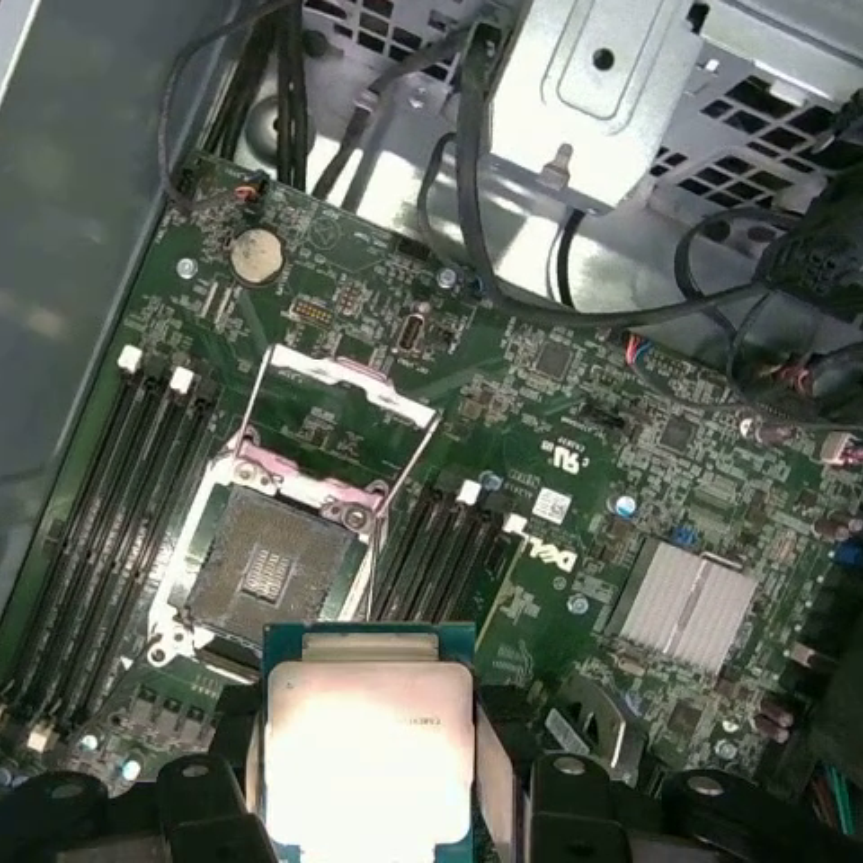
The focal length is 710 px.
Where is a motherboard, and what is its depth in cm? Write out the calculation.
Location: (324, 435)
Endpoints: (57, 485), (761, 758)
Span in pixels = √((761 − 57)² + (758 − 485)²) = 755 px
Physical span ≈ 31.1 cm
Distance from the camera = focal length × physical span / span in pixels = 710 × 31.1 / 755 = 29.2 cm
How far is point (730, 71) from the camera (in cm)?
20.7
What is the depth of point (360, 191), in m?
0.29
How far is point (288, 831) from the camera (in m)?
0.14
